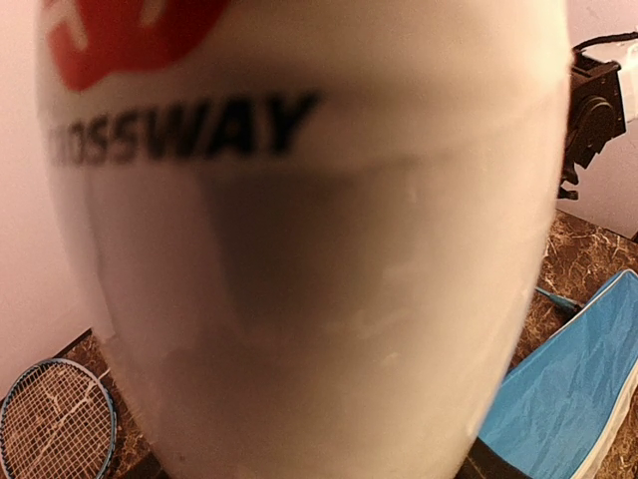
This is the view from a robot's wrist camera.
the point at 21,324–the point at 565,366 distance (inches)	28.3
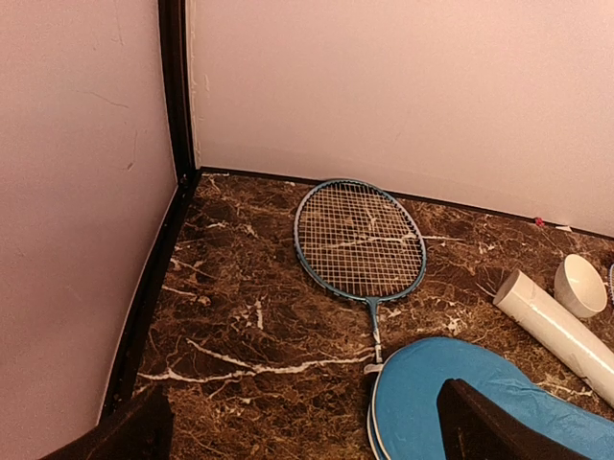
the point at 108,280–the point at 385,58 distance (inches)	18.5
